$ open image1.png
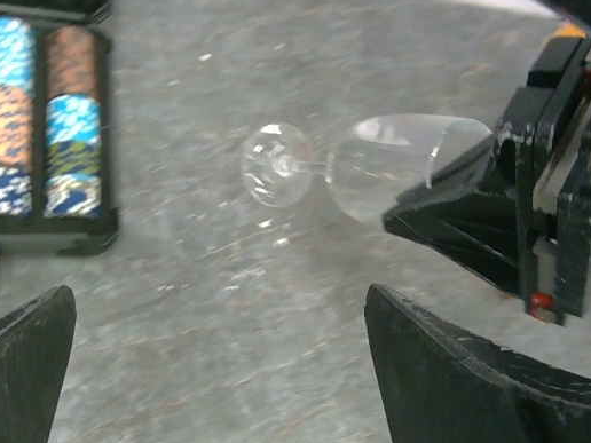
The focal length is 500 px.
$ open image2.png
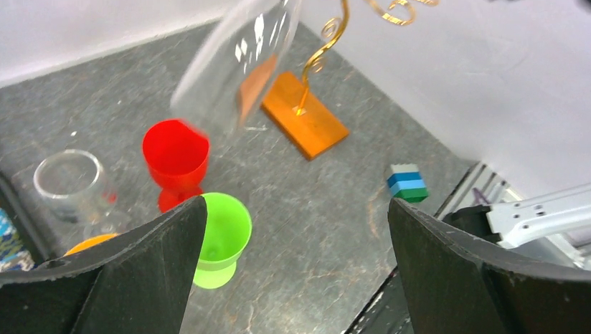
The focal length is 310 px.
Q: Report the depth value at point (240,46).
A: 20.4 cm.
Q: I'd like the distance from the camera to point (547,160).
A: 65.8 cm.
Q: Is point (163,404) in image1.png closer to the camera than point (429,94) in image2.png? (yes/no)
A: Yes.
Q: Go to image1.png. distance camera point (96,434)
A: 35.9 cm.
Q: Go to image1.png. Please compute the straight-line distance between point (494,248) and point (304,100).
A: 38.4 cm.
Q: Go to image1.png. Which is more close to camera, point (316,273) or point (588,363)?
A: Point (316,273).
